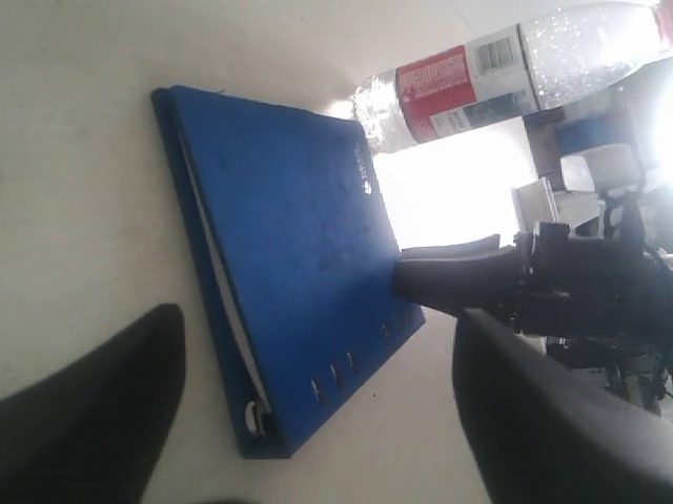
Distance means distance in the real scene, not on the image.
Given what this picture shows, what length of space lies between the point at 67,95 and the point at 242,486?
149 millimetres

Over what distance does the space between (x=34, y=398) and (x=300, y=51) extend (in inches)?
11.03

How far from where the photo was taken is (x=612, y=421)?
0.074 metres

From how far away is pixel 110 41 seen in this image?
189mm

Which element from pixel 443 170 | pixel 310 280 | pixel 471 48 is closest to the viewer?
pixel 310 280

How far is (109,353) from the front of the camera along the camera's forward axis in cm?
9.0

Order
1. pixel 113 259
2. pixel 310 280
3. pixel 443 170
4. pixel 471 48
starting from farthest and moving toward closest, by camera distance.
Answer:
pixel 443 170 > pixel 471 48 > pixel 310 280 > pixel 113 259

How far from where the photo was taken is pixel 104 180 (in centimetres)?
17.2

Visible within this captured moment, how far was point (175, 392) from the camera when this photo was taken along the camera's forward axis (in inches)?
4.45

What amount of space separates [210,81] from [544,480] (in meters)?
0.206

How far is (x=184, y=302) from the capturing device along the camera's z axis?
0.189m

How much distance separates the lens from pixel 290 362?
8.05 inches

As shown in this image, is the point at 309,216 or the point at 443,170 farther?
the point at 443,170

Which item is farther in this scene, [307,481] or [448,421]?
[448,421]

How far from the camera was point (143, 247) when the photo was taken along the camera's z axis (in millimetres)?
179

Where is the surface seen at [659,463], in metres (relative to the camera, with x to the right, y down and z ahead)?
(0.038, 0.027, 0.060)

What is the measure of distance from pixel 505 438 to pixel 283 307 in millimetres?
125

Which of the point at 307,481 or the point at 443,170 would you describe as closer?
the point at 307,481

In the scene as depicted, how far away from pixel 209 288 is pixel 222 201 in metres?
0.033

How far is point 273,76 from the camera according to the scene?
0.934 ft

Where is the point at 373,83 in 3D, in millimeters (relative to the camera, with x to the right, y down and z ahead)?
(28, -102, 365)

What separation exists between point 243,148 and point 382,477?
0.189 m

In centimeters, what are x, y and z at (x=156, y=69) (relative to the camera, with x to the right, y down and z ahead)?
(-7.0, -6.3, 20.6)
